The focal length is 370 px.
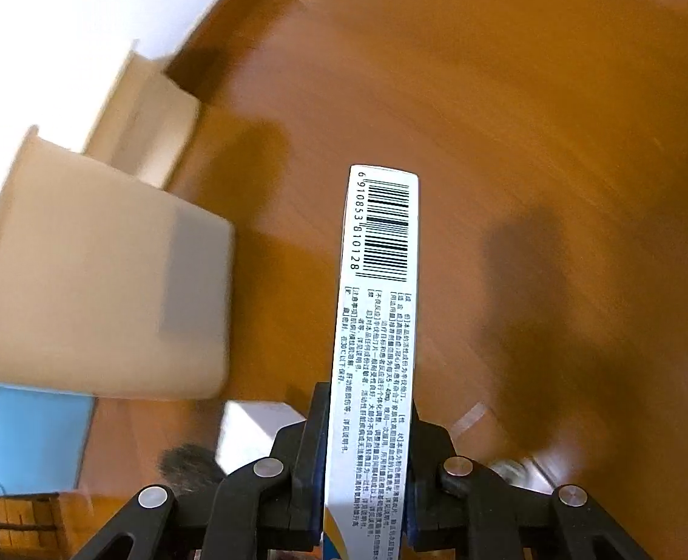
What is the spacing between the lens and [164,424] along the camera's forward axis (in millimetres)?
448

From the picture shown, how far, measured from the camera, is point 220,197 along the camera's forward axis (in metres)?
0.459

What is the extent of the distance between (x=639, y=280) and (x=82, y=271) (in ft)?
1.256

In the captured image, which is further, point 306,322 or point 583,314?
point 306,322

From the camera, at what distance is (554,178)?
206 mm

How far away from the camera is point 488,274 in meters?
0.220

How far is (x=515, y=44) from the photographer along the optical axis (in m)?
0.244

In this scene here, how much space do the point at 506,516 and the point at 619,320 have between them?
15.8cm

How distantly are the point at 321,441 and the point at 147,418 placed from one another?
52.2cm

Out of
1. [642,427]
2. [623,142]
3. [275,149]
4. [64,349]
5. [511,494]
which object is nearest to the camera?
[511,494]

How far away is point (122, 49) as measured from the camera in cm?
46.7

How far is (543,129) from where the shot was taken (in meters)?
0.217

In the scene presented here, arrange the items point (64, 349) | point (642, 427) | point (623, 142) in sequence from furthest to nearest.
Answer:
1. point (64, 349)
2. point (623, 142)
3. point (642, 427)

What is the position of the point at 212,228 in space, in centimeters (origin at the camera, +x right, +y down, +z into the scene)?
(-13.7, -5.5, 37.4)

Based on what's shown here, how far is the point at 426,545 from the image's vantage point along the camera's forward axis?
0.066m

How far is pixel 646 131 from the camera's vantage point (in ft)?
0.548

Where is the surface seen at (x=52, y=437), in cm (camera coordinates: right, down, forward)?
(-67.7, 34.5, 61.2)

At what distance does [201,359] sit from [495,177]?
29.1 cm

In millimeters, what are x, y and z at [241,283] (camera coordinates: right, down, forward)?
(-106, 3, 379)

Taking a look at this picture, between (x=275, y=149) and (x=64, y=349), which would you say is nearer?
(x=64, y=349)

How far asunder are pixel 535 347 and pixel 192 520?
0.624 feet

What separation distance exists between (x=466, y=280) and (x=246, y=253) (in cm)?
24.1
